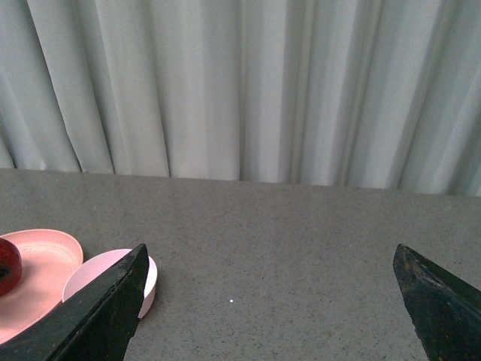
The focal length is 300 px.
Along the gripper's pointing direction, the pale pink bowl at (101, 262) lies ahead of the fingertips by 24.8 cm.
From the wrist cam's viewpoint, getting the tool on the pale pink bowl at (101, 262) means going down.
The lateral move that lines the hand up with the pale pink bowl at (101, 262) is 21.7 cm to the left.
